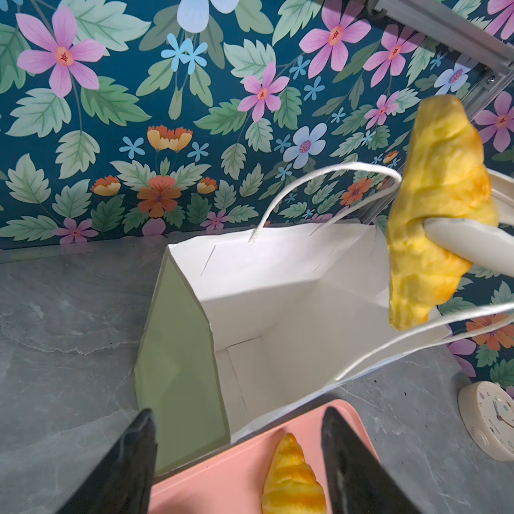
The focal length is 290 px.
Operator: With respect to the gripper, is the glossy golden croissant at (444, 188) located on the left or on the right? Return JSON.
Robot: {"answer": "right"}
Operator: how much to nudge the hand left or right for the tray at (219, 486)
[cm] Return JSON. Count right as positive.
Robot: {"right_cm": -2.3}
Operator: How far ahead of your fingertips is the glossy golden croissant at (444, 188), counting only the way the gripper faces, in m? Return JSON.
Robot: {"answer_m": 0.094}
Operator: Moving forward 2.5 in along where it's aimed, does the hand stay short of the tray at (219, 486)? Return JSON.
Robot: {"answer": true}
